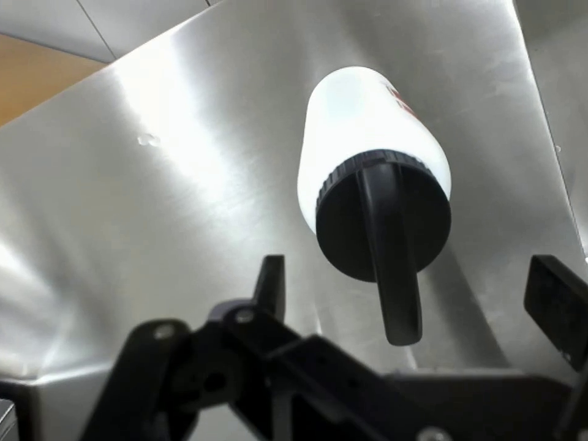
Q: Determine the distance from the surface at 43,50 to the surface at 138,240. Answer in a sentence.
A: Between the surface at 43,50 and the surface at 138,240, the distance is 97.6 cm.
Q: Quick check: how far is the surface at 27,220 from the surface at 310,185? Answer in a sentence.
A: From the surface at 27,220 to the surface at 310,185 it is 40.2 cm.
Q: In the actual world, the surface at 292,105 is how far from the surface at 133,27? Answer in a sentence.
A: The surface at 292,105 and the surface at 133,27 are 103.6 cm apart.
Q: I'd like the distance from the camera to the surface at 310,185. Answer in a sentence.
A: The distance between the lens and the surface at 310,185 is 25.2 cm.
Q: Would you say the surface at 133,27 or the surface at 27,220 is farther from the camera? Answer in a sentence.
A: Between the surface at 133,27 and the surface at 27,220, the one lying at greater depth is the surface at 133,27.
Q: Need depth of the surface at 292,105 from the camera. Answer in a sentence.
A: In camera coordinates, the surface at 292,105 has a depth of 43.6 cm.
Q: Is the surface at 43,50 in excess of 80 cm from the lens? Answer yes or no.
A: Yes.
